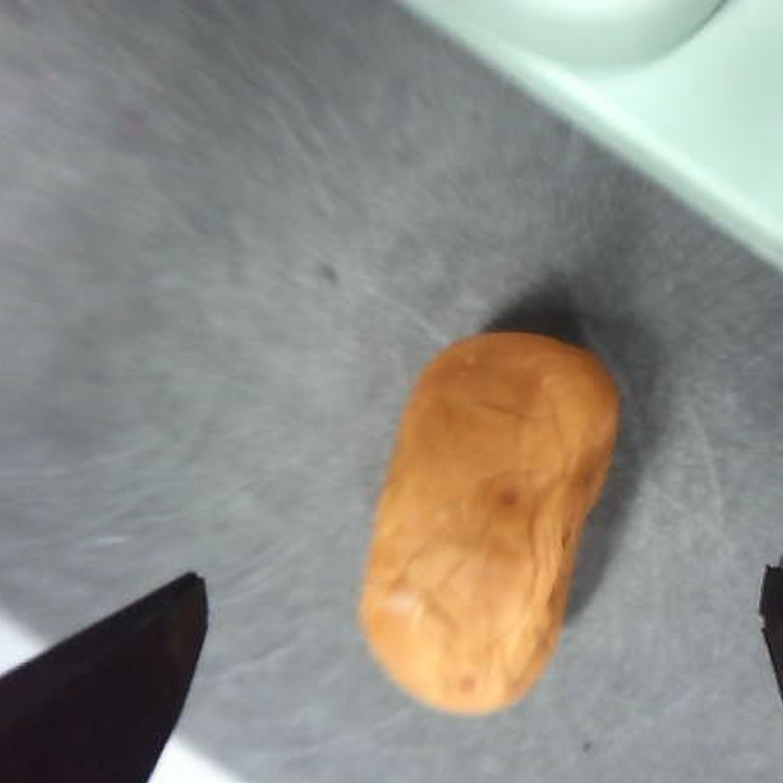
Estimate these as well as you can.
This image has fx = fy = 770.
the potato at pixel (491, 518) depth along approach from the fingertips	0.04 metres.
